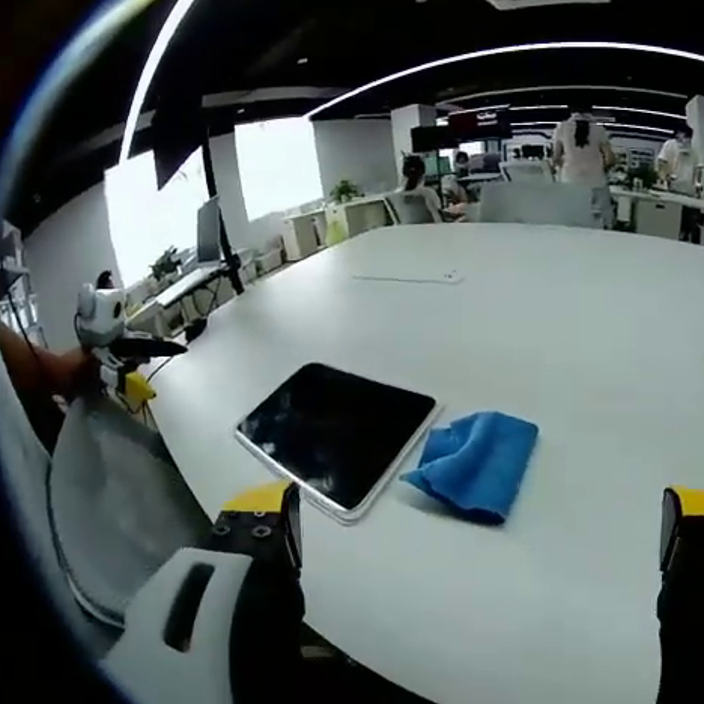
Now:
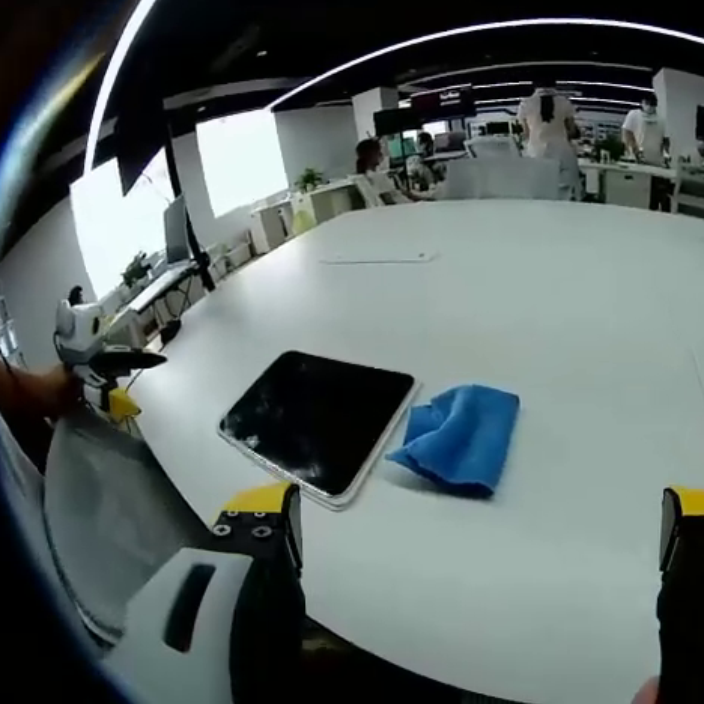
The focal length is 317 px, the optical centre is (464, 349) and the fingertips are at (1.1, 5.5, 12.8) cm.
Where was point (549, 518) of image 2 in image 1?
[558, 550]
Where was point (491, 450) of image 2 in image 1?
[505, 478]
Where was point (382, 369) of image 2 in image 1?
[404, 389]
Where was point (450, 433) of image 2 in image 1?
[466, 459]
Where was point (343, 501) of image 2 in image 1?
[354, 516]
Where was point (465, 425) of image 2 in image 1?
[481, 451]
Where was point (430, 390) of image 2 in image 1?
[451, 414]
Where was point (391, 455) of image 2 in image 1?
[406, 475]
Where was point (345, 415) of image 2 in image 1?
[363, 432]
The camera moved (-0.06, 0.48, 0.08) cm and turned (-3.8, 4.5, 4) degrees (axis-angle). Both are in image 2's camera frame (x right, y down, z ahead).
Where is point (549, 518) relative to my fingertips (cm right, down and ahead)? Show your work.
In image 1: (558, 550)
Lens distortion: too large to triangulate
Estimated depth ~ 20.8 cm
Right of the camera ~ 6.4 cm
Down from the camera ~ 12.7 cm
From the fingertips = (right, down, depth) - fingertips = (6.4, 12.7, 20.8) - (1.1, 5.5, 12.8) = (5.3, 7.2, 8.0) cm
Is that point where the fingertips would close? no
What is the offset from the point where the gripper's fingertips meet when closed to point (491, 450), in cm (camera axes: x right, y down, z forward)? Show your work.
In image 1: (505, 478)
Lens distortion: small
Without the rotation = (505, 478) rotated by (3.8, -4.5, -4) degrees = (487, 451)
Parallax in x = 487 - 491 = -4 px, too small to triangulate
Estimated depth ~ 24.2 cm
Right of the camera ~ 2.1 cm
Down from the camera ~ 8.1 cm
From the fingertips = (right, down, depth) - fingertips = (2.1, 8.1, 24.2) - (1.1, 5.5, 12.8) = (1.0, 2.6, 11.4) cm
Is that point where the fingertips would close? no
